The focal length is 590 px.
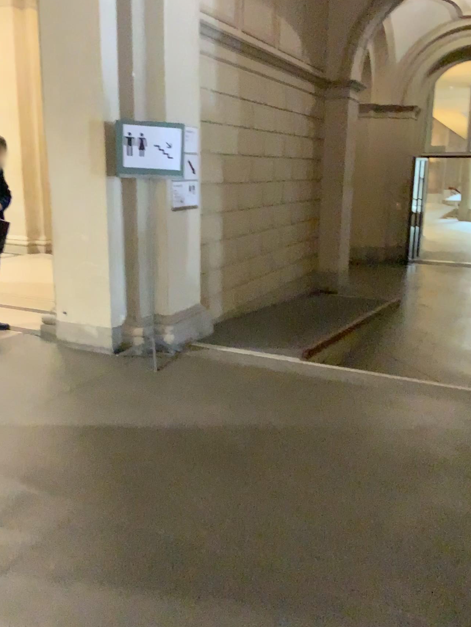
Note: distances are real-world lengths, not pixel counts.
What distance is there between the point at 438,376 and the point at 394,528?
2098 mm

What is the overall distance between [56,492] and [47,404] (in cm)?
109

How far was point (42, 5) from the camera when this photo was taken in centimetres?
436

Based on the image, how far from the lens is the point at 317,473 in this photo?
9.75ft

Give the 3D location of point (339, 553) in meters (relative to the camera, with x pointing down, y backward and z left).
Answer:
(0.96, -2.37, -0.42)

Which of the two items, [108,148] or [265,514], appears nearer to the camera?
[265,514]

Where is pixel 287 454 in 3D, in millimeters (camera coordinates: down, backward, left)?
(753, -3165, -278)

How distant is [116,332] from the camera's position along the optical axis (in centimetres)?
478

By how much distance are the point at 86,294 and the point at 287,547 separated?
298cm

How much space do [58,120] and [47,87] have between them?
10.5 inches

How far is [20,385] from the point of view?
4061mm

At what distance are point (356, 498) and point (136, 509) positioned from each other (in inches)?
39.9

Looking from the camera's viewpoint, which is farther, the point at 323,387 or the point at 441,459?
the point at 323,387

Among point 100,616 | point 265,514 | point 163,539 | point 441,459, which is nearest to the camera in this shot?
point 100,616

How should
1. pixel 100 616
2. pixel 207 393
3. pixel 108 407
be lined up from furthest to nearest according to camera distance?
pixel 207 393 > pixel 108 407 > pixel 100 616

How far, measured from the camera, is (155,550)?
2365 mm

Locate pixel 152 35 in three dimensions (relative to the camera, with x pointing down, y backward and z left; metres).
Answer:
(-2.10, -4.37, 0.63)

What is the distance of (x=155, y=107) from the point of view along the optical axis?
4507 millimetres

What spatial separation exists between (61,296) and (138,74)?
189 centimetres

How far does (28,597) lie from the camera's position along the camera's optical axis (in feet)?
6.92

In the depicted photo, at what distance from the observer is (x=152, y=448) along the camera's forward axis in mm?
3195

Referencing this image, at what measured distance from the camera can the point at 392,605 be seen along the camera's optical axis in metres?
2.10

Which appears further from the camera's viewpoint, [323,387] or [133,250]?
[133,250]
